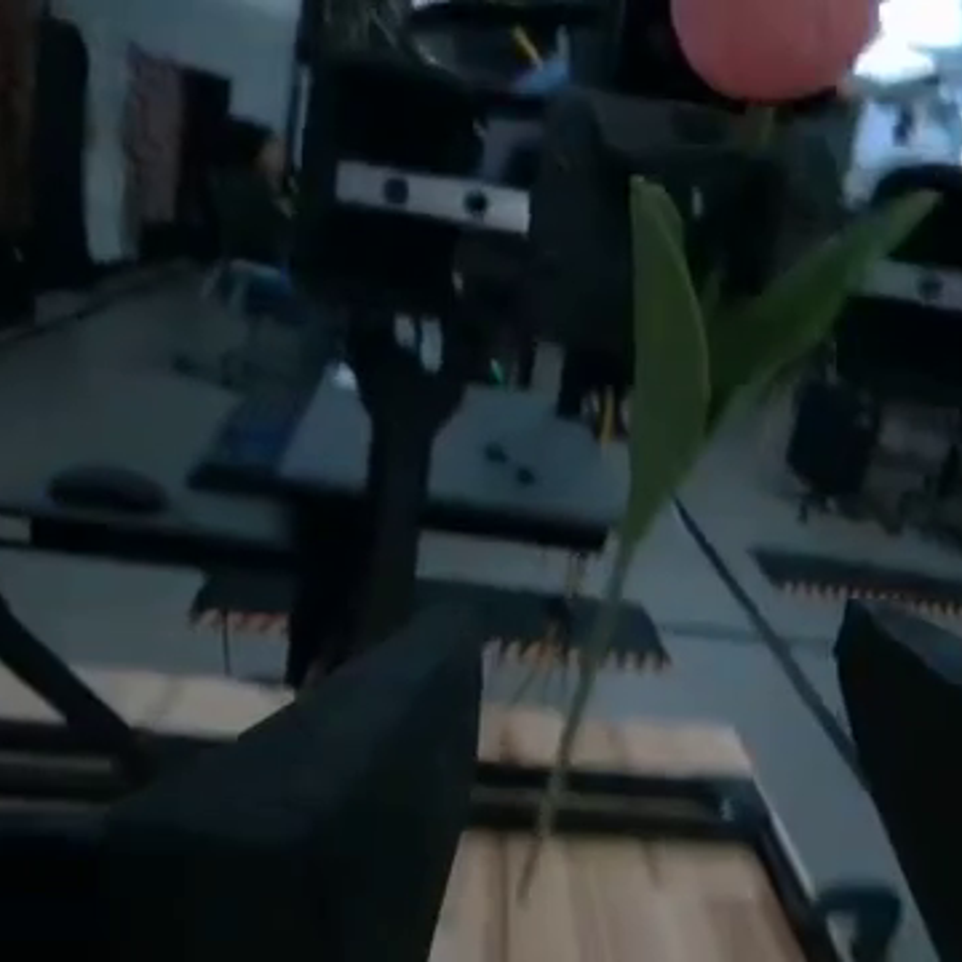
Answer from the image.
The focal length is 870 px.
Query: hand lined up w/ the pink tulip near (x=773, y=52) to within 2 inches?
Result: No
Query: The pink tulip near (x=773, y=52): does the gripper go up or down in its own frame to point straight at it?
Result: Up
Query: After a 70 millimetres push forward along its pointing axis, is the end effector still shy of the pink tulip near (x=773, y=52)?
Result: Yes
